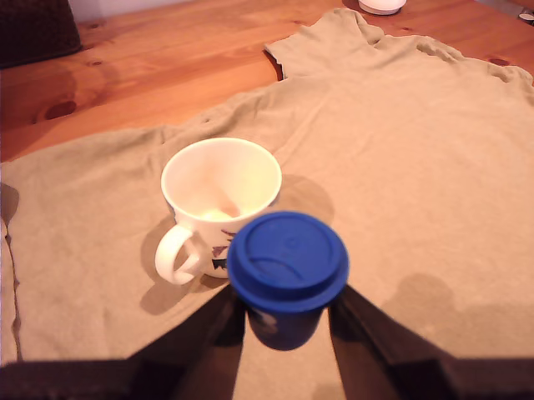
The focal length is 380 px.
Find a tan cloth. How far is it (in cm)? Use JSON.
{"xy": [399, 137], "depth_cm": 41.1}
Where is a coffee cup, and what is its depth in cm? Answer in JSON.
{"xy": [221, 182], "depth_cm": 30.4}
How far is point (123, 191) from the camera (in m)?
0.347
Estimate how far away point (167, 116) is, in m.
0.429
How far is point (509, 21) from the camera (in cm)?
62.5
